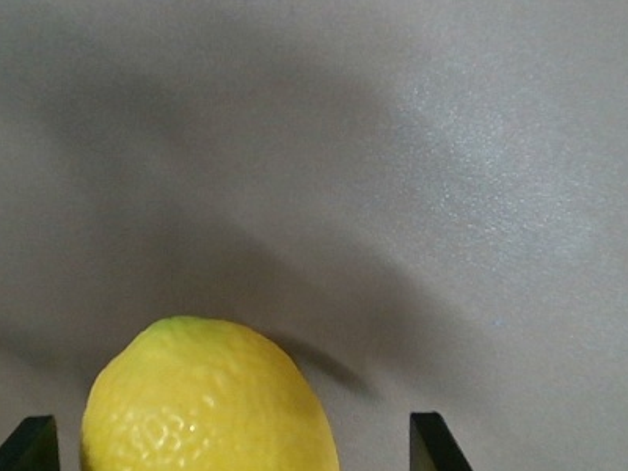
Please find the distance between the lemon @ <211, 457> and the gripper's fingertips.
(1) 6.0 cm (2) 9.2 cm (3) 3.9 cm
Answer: 3
